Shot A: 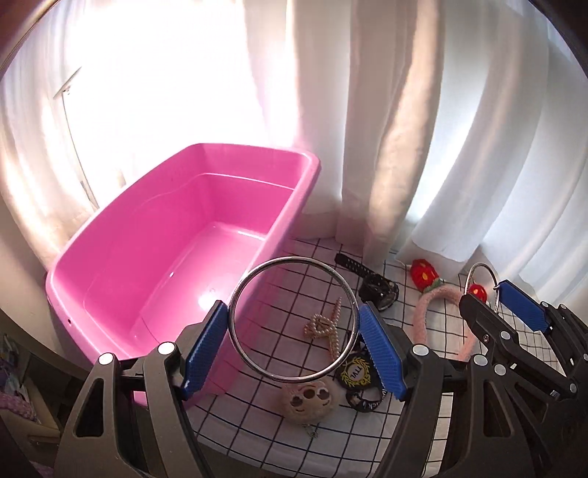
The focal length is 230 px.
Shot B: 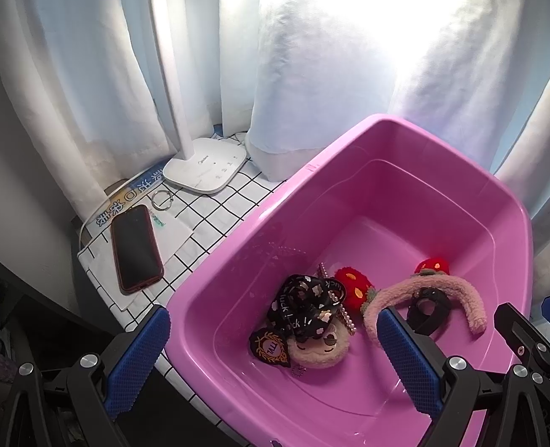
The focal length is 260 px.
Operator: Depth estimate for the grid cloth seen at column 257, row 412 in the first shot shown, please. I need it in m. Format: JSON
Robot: {"answer_m": 0.237}
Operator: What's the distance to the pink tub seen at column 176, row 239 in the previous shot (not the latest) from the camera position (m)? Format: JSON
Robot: {"answer_m": 0.383}
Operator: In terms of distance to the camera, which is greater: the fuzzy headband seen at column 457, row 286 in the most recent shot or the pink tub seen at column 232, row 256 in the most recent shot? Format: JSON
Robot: {"answer": "fuzzy headband"}
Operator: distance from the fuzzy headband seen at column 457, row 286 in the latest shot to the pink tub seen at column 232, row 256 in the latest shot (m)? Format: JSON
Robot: {"answer_m": 0.275}
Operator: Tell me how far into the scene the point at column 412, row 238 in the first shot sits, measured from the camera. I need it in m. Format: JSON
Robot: {"answer_m": 0.367}
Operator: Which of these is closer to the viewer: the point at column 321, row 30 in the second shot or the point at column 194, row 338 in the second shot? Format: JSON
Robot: {"answer": "point at column 194, row 338 in the second shot"}
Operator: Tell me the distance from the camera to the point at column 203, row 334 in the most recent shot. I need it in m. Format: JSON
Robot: {"answer_m": 0.179}
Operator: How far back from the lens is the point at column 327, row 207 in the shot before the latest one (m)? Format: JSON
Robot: {"answer_m": 0.405}
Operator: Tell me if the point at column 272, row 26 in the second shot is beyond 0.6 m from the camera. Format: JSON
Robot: {"answer": false}
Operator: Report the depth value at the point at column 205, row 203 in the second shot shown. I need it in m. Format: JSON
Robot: {"answer_m": 0.442}
